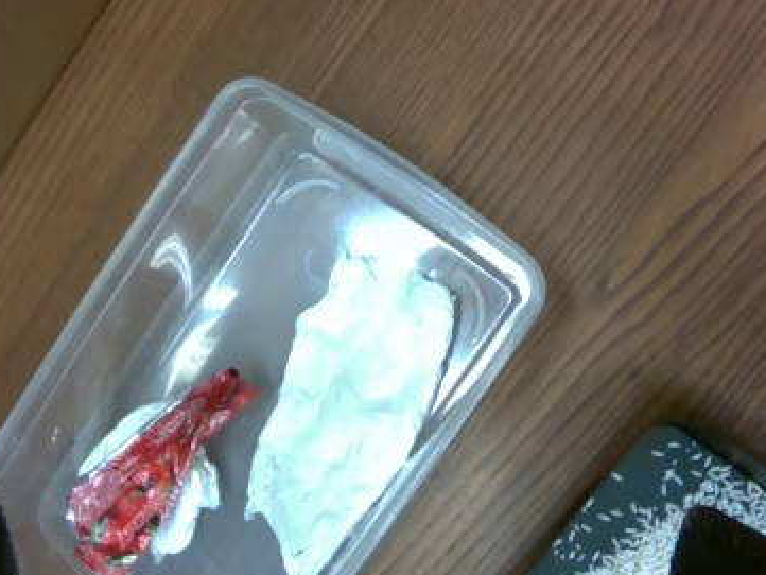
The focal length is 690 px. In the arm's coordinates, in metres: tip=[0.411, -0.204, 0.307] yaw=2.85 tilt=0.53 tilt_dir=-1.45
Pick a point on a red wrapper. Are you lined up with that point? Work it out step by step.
Red wrapper: at (122, 503)
Going straight down, the gripper lands at: (465, 378)
Error right in the image ≈ -0.195 m
Error up in the image ≈ -0.074 m
Image right, in the arm's axes = (cos(yaw), sin(yaw)) = (cos(2.85), sin(2.85)) = (-0.958, 0.287)
Image up, in the arm's axes = (-sin(yaw), cos(yaw)) = (-0.287, -0.958)
Move = error right * image right + error up * image up = -0.195 * (-0.958, 0.287) + (-0.074) * (-0.287, -0.958) = (0.208, 0.015) m
Target = tip + move = (0.411, -0.204) + (0.208, 0.015) = (0.619, -0.189) m
Distance to move = sqrt(0.208^2 + 0.015^2) = 0.209 m
Lined up (within 0.02 m)? 0.209 >= 0.02, so no
